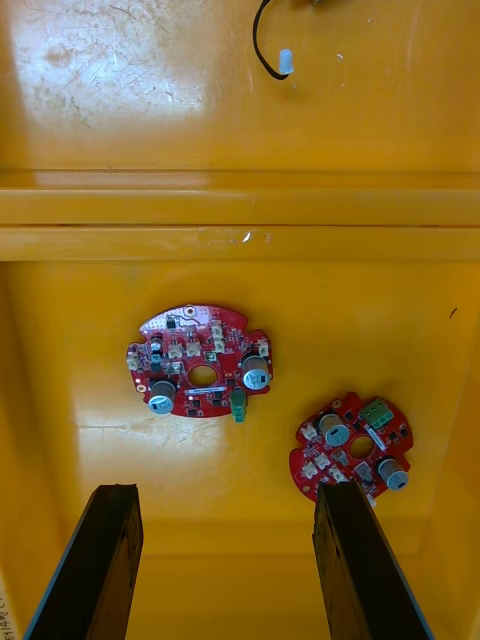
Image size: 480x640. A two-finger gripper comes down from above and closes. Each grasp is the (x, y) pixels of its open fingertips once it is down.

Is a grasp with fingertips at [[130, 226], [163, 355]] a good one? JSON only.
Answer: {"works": false, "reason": "finger_hits_object"}

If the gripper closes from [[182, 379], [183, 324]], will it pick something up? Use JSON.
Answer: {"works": false, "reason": "too_narrow"}

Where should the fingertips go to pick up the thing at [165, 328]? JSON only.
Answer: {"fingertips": [[144, 303], [185, 422]]}

